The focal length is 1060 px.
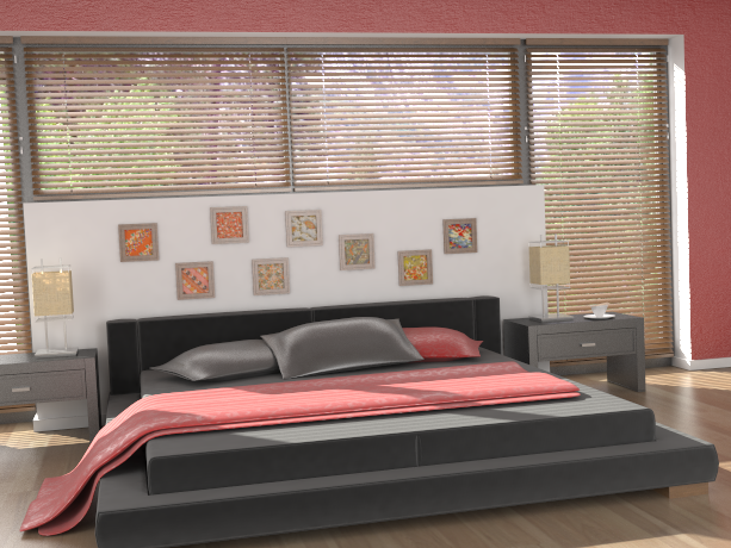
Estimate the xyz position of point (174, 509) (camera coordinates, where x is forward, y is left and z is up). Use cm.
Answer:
(340, 61, -75)

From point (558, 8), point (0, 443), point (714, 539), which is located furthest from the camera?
point (558, 8)

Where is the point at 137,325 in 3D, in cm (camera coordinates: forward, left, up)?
(560, 119, -27)

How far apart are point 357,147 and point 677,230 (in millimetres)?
2141

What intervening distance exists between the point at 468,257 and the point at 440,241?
0.19 meters

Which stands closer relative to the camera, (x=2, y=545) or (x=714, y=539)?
(x=714, y=539)

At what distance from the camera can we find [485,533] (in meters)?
3.52

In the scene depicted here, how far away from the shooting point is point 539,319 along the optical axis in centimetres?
594

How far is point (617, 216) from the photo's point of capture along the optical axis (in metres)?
6.64

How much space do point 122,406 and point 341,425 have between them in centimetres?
171

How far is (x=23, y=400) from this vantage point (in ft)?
17.1

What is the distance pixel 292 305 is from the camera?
592 cm

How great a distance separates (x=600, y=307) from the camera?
234 inches

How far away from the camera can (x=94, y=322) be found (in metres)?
5.70

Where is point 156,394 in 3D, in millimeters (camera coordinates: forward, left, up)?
(4612, 897, -522)

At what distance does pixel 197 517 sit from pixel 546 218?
3.76 meters

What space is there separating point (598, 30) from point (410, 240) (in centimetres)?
174

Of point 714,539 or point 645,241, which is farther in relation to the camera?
point 645,241

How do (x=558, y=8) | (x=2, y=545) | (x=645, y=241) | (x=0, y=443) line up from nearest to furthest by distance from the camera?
(x=2, y=545), (x=0, y=443), (x=558, y=8), (x=645, y=241)

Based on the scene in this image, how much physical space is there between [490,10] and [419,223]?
1.34 metres

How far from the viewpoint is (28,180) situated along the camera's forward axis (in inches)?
232

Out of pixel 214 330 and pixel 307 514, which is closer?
pixel 307 514

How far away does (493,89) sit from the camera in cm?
641
